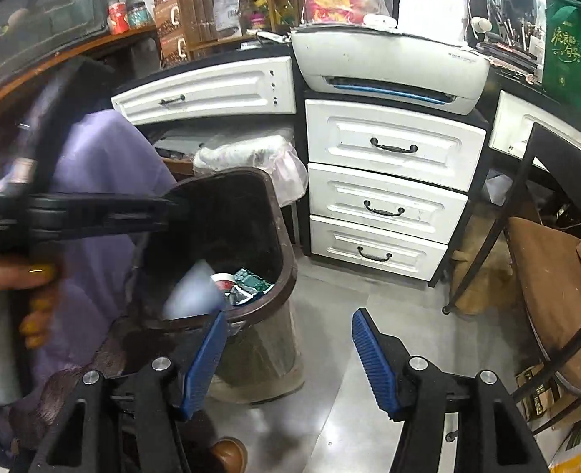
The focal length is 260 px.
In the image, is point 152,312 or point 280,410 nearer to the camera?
point 152,312

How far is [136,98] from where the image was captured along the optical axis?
2.312 ft

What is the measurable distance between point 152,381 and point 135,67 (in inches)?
66.26

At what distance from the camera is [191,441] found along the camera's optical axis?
0.532 meters

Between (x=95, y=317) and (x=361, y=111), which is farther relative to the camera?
(x=361, y=111)

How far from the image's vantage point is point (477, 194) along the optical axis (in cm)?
51.7

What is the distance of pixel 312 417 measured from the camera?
0.580 metres

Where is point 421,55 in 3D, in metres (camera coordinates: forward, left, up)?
(0.336, -0.239, 0.335)

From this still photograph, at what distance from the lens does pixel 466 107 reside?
0.391m

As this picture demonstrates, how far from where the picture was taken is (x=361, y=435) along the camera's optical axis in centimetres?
52.4

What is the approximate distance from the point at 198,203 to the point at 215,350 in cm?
41.3

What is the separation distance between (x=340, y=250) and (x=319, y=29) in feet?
2.155

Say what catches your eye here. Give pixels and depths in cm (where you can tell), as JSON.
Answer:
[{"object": "bin", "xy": [280, 270]}, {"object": "cup", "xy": [195, 291]}, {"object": "black-framed stool", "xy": [552, 291]}, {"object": "brown shoe", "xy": [230, 459], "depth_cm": 46.1}]

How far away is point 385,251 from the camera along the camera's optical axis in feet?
2.499

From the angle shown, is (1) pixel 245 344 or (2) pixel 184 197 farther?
(2) pixel 184 197

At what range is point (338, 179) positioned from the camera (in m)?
0.662

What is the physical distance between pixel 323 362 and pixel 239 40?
1035 mm

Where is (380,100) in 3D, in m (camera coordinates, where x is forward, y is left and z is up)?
(0.478, -0.196, 0.299)
